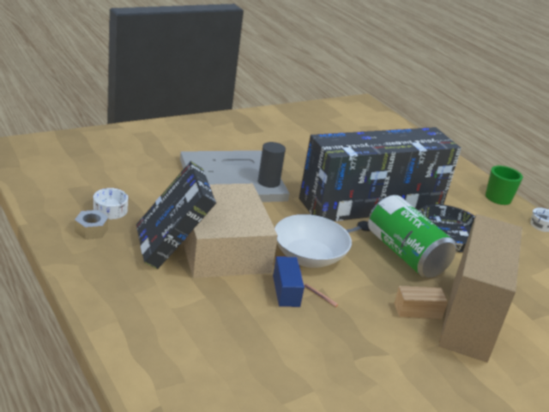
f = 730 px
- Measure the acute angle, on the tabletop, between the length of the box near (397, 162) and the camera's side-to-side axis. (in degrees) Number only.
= 22
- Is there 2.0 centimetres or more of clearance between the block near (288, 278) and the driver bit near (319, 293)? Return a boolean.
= False
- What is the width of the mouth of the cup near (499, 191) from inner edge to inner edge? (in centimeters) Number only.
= 4.4
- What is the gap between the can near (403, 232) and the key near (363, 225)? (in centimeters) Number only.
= 0.8
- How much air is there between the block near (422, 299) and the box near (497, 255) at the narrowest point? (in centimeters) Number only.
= 0.3
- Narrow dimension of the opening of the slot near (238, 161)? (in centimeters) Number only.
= 2.0
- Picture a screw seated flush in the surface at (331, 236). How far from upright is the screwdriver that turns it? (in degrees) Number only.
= 51
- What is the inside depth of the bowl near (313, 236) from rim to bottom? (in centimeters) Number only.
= 2.8
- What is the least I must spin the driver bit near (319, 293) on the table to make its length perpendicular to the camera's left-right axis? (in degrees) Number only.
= 53
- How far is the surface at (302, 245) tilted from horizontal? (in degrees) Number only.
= 0
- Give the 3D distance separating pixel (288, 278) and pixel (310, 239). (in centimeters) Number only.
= 14.7
